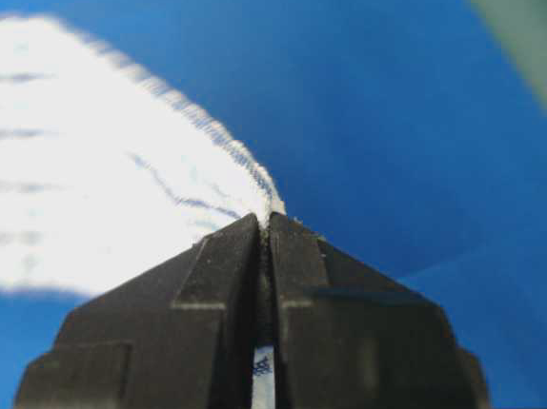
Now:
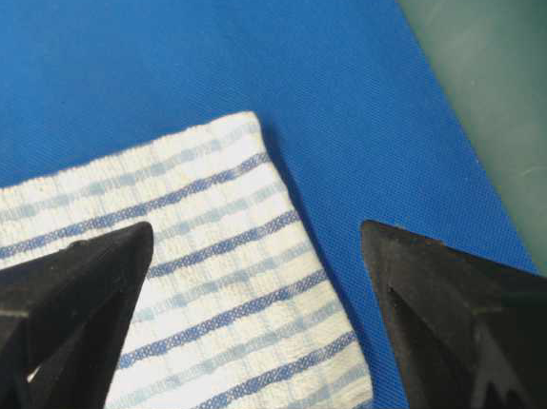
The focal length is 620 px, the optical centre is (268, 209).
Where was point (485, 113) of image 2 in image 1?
[507, 15]
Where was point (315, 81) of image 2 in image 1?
[386, 7]
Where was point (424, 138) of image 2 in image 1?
[464, 35]
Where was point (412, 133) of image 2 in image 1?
[455, 33]
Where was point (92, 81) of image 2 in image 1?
[241, 17]
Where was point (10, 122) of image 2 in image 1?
[192, 42]
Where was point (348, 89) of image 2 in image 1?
[409, 10]
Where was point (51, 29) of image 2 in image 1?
out of view
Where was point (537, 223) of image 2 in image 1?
out of view
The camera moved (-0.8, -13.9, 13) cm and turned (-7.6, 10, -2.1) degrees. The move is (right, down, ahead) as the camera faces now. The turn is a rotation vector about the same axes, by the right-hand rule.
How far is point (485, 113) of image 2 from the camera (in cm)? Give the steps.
Match in image 1: (507, 15)
Lens distortion: small
Without the rotation = (507, 15) rotated by (7.6, -10, 2.1) degrees = (406, -60)
Disparity in y = -60 - 113 = -173 px
Pixels from centre = -60 - 209 = -269 px
Depth = (focal length * move down - pixels from centre * move ahead) / disparity = (620 * (-13.9) - (-269) * 13) / (-173) = (-8618 - (-3497)) / (-173) = -5121 / (-173) = 29.6 cm
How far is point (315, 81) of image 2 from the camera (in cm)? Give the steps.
Match in image 1: (386, 7)
Lens distortion: small
Without the rotation = (386, 7) rotated by (7.6, -10, 2.1) degrees = (289, -81)
Disparity in y = -81 - 81 = -162 px
Pixels from centre = -81 - 209 = -290 px
Depth = (focal length * move down - pixels from centre * move ahead) / disparity = (620 * (-13.9) - (-290) * 13) / (-162) = (-8618 - (-3770)) / (-162) = -4848 / (-162) = 29.9 cm
